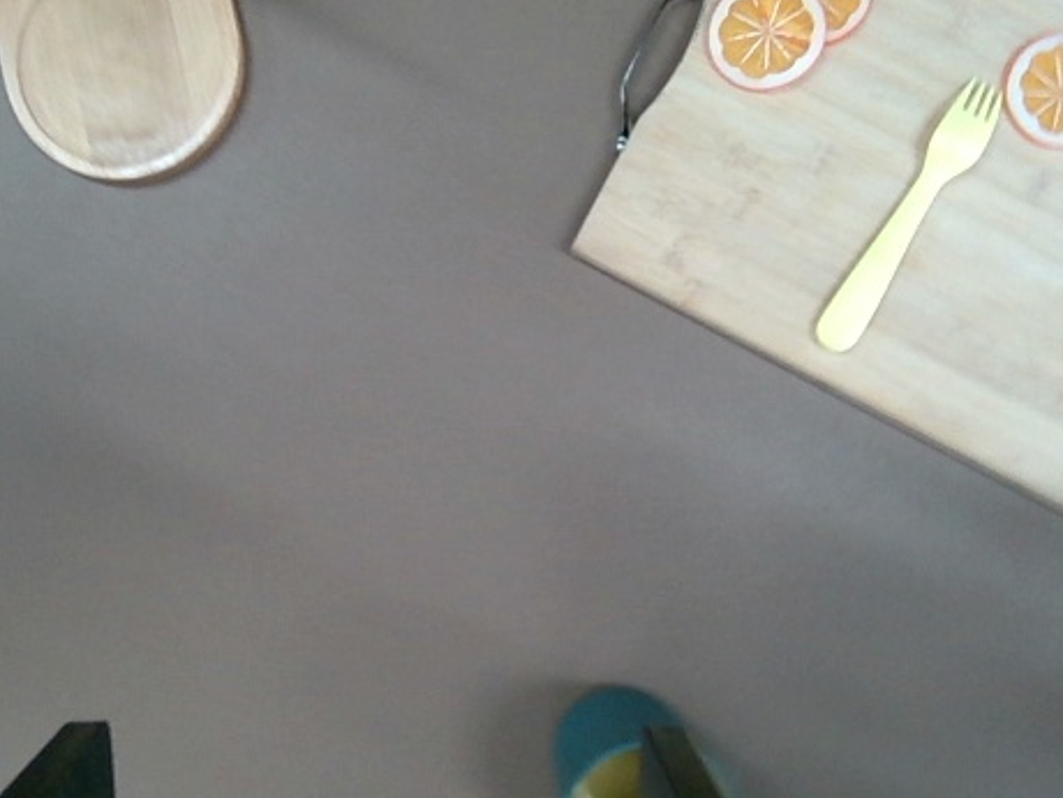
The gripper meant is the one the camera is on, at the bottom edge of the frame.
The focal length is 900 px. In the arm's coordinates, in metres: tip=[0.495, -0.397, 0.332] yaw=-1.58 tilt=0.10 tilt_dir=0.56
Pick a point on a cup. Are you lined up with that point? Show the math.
Cup: at (597, 739)
Going straight down, the gripper lands at: (450, 547)
Offset right in the picture ≈ 0.073 m
Offset up in the picture ≈ -0.089 m
Picture right, in the arm's axes = (cos(yaw), sin(yaw)) = (cos(-1.58), sin(-1.58)) = (-0.009, -1.000)
Picture up, in the arm's axes = (-sin(yaw), cos(yaw)) = (1.000, -0.009)
Move = offset right * picture right + offset up * picture up = 0.073 * (-0.009, -1.000) + (-0.089) * (1.000, -0.009) = (-0.090, -0.072) m
Target = tip + move = (0.495, -0.397) + (-0.090, -0.072) = (0.405, -0.469) m
Distance to move = sqrt((-0.090)^2 + (-0.072)^2) = 0.115 m
Lined up (within 0.02 m)? 0.115 >= 0.02, so no
